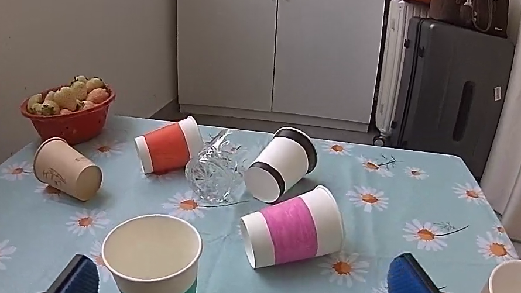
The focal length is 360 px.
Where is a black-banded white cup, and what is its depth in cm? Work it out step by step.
Pixel: (281, 164)
Opposite edges: (251, 193), (309, 136)
Span in pixels = sqrt((309 - 251)^2 + (193 - 136)^2) = 81 px
Actual span: about 11.2 cm
Distance from the camera = focal length * actual span / span in pixels = 360 * 11.2 / 81 = 49.8 cm
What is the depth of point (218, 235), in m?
0.410
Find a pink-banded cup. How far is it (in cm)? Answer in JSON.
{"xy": [295, 228], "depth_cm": 33.8}
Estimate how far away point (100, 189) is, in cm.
48.3
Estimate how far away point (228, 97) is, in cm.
185.8
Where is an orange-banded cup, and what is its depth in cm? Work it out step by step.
Pixel: (167, 145)
Opposite edges: (140, 158), (201, 137)
Span in pixels = sqrt((201 - 140)^2 + (158 - 137)^2) = 65 px
Actual span: about 9.3 cm
Distance from the camera = focal length * actual span / span in pixels = 360 * 9.3 / 65 = 51.5 cm
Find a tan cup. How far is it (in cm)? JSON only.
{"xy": [68, 170], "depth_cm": 43.5}
